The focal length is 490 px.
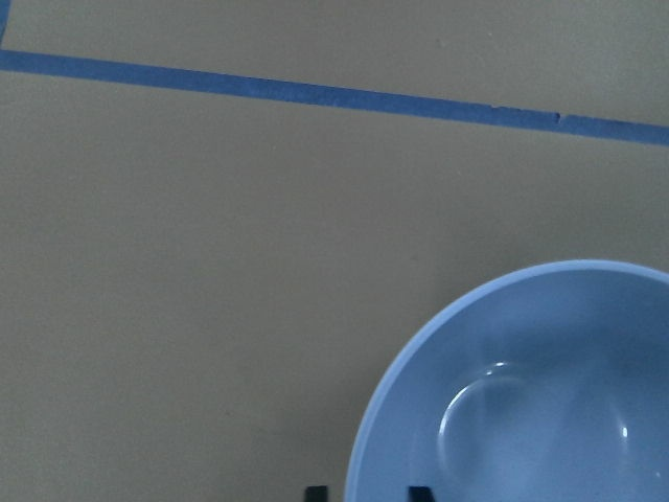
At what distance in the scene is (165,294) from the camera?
0.214 m

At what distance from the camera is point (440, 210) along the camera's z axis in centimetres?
22.3

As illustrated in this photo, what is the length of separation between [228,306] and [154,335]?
0.113 ft

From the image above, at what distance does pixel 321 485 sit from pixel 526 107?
0.642 feet

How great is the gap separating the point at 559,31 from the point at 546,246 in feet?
0.342

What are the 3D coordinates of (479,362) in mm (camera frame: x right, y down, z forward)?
(60, 45, 201)

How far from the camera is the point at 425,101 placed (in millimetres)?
227

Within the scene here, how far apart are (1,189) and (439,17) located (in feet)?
0.709

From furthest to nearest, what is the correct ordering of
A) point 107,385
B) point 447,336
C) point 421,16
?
point 421,16
point 107,385
point 447,336

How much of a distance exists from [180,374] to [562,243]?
0.597ft

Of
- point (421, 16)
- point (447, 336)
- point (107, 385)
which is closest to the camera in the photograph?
point (447, 336)

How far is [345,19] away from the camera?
0.229 meters

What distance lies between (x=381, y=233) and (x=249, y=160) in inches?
2.71

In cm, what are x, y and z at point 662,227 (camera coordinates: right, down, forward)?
(15.3, -1.2, 22.5)

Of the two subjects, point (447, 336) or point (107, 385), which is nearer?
point (447, 336)

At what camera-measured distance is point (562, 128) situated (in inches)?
8.98

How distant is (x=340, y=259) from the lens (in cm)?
21.9

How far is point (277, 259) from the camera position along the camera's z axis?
0.218m

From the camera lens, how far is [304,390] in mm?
213

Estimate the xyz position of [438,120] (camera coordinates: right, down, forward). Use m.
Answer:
(0.049, -0.062, 0.227)

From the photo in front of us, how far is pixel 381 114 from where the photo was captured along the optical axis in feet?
0.741

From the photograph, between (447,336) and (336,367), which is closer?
(447,336)
